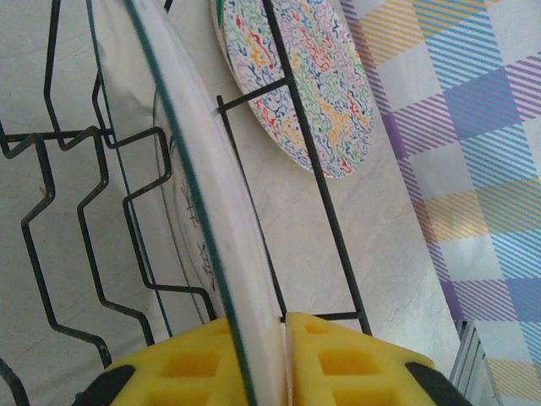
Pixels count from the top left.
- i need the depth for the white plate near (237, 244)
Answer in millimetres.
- About 48 mm.
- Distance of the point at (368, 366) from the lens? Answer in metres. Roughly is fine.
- About 0.07 m.
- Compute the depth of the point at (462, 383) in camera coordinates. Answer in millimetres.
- About 557 mm.
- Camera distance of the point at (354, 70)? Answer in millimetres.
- About 456 mm.
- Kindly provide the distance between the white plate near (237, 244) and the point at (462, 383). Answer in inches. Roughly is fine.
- About 27 in.
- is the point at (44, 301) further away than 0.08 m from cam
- Yes.
